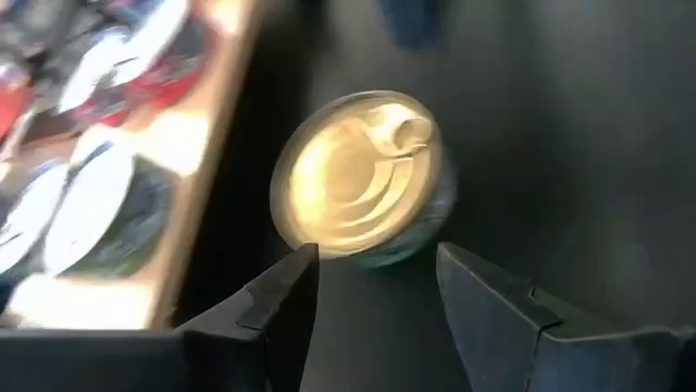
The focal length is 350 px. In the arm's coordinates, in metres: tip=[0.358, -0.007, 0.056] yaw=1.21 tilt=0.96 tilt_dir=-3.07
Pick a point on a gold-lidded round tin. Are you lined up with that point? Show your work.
Gold-lidded round tin: pixel (359, 173)
Going straight down, the gripper lands at: (448, 298)
Offset right in the picture: about -0.018 m
Offset up in the picture: about 0.048 m
Picture right, in the arm's axes = (cos(yaw), sin(yaw)) = (cos(1.21), sin(1.21)) = (0.353, 0.936)
Picture up, in the arm's axes = (-sin(yaw), cos(yaw)) = (-0.936, 0.353)
Move = offset right * picture right + offset up * picture up = -0.018 * (0.353, 0.936) + 0.048 * (-0.936, 0.353) = (-0.051, 0.000) m
New position = tip + move = (0.358, -0.007) + (-0.051, 0.000) = (0.307, -0.007) m
Distance to move = sqrt((-0.051)^2 + 0.000^2) = 0.051 m
Lined up (within 0.02 m)? 0.051 >= 0.02, so no
